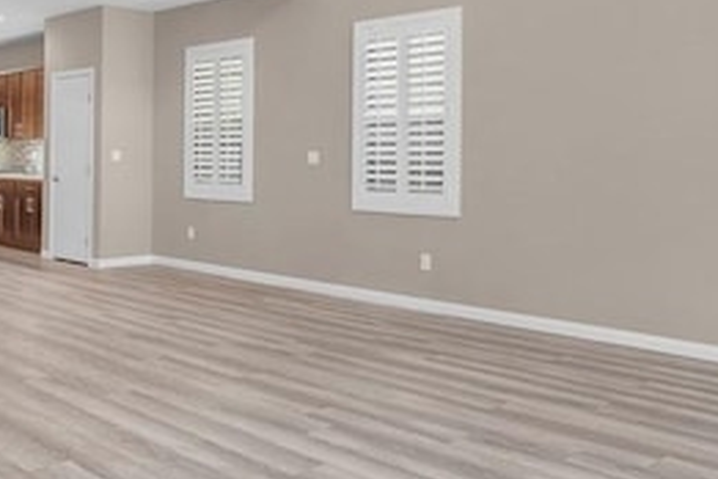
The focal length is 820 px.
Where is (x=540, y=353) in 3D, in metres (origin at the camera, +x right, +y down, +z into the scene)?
(0.98, 0.64, 5.23)

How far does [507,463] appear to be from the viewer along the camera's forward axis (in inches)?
129

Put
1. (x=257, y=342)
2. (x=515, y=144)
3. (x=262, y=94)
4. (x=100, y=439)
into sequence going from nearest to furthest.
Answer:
(x=100, y=439) → (x=257, y=342) → (x=515, y=144) → (x=262, y=94)

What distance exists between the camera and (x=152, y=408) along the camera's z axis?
354 centimetres

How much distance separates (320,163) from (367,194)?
0.54 m

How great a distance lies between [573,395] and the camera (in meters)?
4.35

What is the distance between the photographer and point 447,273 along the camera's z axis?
6.29m

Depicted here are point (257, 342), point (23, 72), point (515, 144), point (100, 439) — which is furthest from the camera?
point (23, 72)

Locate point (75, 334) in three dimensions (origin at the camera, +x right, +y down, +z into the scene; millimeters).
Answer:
(-1745, 596, 4856)

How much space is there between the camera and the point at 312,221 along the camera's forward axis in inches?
276

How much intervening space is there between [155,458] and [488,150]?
148 inches

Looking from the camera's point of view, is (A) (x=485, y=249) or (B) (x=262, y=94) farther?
(B) (x=262, y=94)

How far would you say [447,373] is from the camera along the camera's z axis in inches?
180

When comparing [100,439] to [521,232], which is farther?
[521,232]

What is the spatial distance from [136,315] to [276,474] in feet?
9.70

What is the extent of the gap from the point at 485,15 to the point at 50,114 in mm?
4813

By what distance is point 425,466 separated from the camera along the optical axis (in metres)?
3.17

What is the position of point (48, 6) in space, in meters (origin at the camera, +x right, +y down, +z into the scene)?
(-3.07, -2.32, 7.56)

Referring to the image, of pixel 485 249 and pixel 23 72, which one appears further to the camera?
pixel 23 72

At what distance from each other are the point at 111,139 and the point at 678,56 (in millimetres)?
4979

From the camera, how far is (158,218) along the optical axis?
831cm

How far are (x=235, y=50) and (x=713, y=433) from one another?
5.03m

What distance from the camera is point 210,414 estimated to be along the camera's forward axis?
11.6ft
